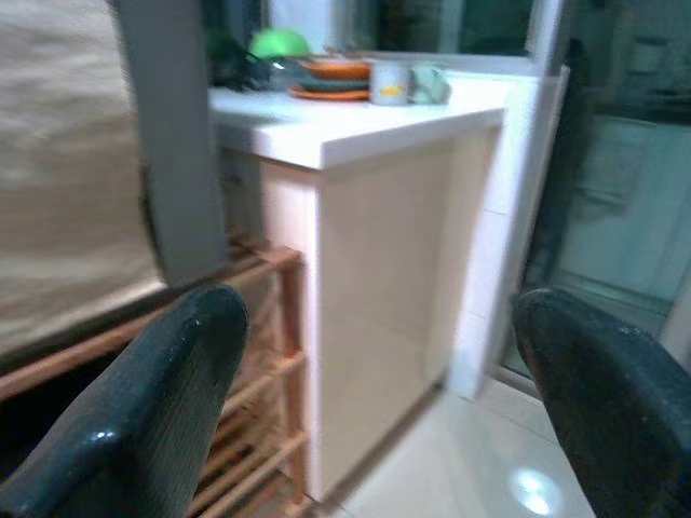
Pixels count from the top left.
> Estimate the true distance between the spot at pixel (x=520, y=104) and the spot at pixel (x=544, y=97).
2.3 inches.
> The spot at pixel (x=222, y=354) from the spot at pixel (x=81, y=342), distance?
16.2 inches.
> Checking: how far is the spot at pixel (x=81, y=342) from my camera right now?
16.7 inches.
